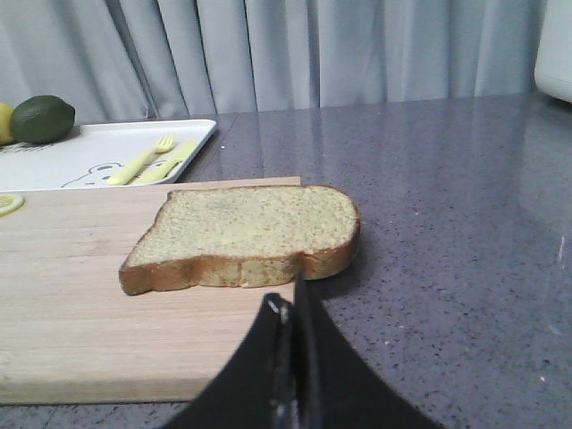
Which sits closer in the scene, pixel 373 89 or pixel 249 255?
pixel 249 255

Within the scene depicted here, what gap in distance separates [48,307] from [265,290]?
124 mm

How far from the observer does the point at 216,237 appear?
10.82 inches

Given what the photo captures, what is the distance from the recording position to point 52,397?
20.7cm

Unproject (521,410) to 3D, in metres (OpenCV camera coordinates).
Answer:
(0.100, 0.087, 0.187)

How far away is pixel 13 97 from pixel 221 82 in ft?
1.190

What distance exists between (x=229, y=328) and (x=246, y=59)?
1.932 ft

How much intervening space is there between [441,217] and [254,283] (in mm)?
176

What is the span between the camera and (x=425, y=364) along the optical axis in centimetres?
21.4

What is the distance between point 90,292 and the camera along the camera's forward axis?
0.863 ft

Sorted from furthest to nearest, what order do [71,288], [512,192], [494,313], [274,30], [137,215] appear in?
[274,30] > [512,192] > [137,215] > [71,288] > [494,313]

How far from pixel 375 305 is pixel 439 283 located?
45 mm

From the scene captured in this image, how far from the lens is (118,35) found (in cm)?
70.6

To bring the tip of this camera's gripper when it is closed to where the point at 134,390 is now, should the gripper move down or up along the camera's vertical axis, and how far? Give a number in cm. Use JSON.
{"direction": "down", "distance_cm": 5.2}

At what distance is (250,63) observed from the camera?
28.88 inches

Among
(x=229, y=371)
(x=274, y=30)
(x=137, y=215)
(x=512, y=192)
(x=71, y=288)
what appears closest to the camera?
(x=229, y=371)

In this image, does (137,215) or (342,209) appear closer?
(342,209)

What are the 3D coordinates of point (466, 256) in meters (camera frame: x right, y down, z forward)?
(0.123, 0.035, 0.296)

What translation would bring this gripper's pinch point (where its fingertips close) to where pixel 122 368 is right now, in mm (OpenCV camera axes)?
(-77, 44, 89)

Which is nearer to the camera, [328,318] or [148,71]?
[328,318]

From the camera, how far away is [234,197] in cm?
33.0

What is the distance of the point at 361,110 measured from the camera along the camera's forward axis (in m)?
0.705

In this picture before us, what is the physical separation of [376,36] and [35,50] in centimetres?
55.9

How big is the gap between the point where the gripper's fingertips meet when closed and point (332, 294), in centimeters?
15.8

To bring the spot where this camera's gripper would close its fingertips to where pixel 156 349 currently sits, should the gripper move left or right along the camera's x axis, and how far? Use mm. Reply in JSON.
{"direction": "left", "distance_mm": 64}

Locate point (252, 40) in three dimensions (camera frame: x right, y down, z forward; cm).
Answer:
(-5.0, -26.4, 71.4)

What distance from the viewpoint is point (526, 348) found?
0.718 feet
